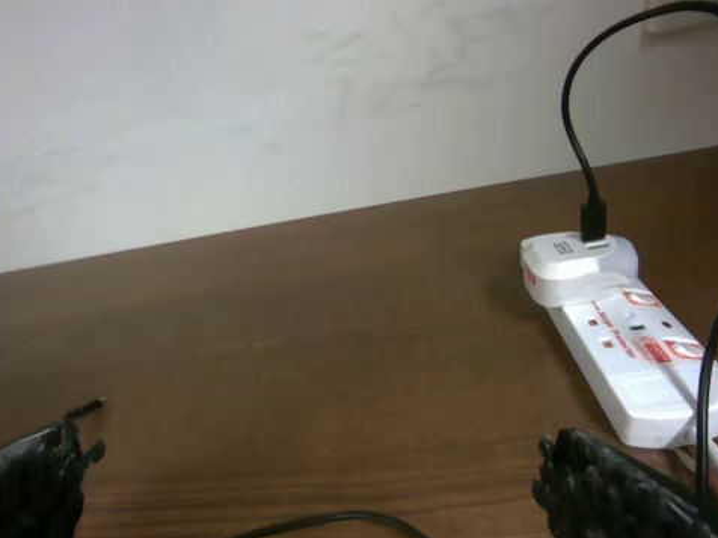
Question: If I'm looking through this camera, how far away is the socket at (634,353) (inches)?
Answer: 12.0

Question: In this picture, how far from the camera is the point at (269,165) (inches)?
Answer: 23.5

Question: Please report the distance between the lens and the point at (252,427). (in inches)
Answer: 13.1

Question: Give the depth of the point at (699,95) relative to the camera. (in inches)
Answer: 22.8

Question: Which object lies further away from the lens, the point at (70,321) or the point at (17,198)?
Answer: point at (17,198)

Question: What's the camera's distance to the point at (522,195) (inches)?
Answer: 22.9

